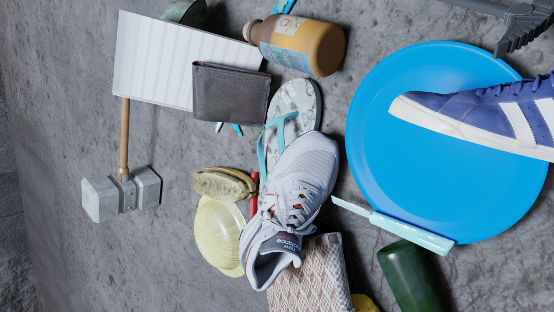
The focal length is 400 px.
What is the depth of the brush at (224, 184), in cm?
74.2
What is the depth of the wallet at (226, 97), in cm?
62.1
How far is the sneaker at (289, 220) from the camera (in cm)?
54.0
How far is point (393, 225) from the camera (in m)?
0.479
